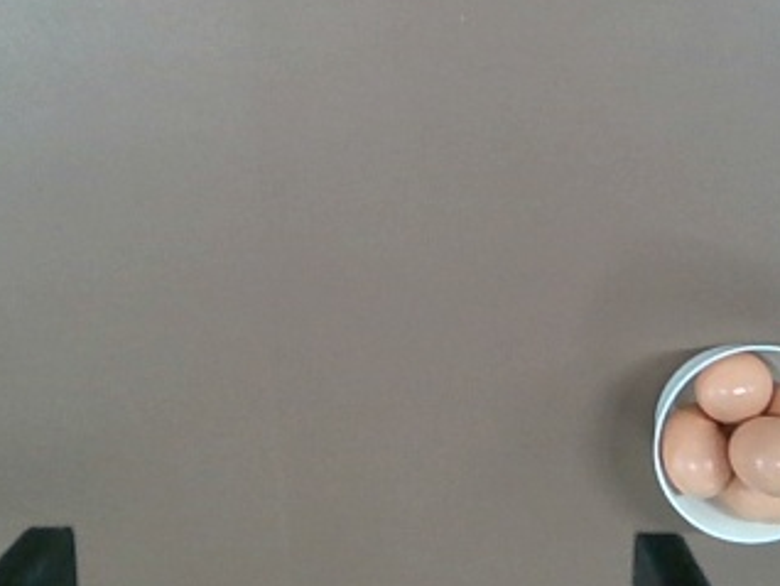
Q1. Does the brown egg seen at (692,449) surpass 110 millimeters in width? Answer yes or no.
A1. No.

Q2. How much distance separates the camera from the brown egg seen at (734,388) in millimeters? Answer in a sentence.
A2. The brown egg seen at (734,388) sits about 536 millimeters away.

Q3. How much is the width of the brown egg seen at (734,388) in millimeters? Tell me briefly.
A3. Best guess: 44 millimeters.

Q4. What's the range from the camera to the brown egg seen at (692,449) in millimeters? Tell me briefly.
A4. Roughly 540 millimeters from the viewpoint.

